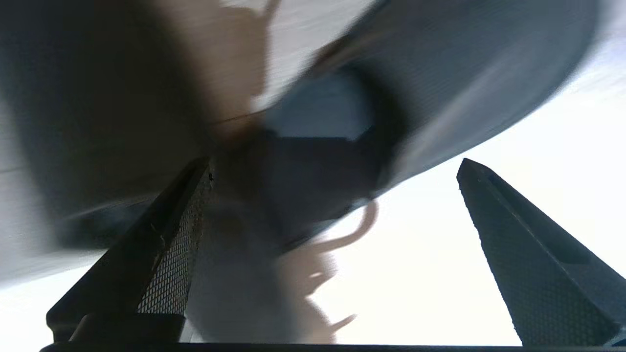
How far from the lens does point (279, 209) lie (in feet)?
0.660

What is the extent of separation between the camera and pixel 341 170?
193mm

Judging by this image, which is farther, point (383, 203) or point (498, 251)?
point (383, 203)

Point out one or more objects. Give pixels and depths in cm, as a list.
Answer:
- slippers (440, 83): 17.7 cm

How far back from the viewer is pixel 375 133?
184 mm

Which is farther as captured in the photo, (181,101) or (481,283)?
(481,283)

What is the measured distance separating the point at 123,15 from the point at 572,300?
21.8 centimetres

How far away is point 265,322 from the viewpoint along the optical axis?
0.223 m

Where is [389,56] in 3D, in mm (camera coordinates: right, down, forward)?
(41, -66, 173)

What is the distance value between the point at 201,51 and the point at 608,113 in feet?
0.853

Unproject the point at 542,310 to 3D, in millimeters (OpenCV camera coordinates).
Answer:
(59, 35, 81)

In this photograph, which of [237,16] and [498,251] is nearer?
[498,251]

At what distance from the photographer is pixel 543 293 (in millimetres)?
81

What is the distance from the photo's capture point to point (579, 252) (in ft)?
0.257

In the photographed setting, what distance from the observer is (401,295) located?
226 mm

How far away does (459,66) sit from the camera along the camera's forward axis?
0.178 metres

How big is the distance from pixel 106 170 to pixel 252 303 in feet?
0.414

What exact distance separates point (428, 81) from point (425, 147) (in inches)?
1.57
